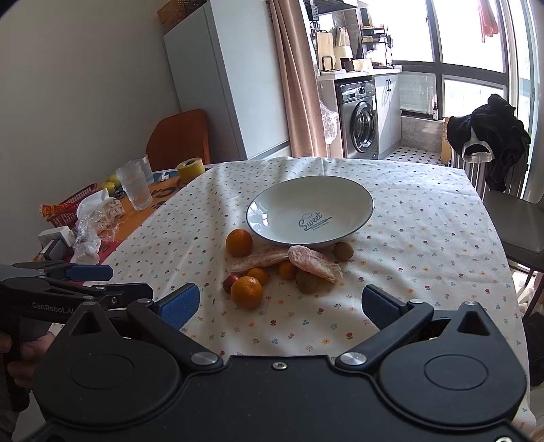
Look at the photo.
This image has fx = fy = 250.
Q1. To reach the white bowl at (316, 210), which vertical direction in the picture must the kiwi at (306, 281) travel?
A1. Up

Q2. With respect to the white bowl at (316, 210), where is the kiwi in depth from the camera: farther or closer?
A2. Closer

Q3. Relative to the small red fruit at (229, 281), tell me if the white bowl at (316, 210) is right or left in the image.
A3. Right

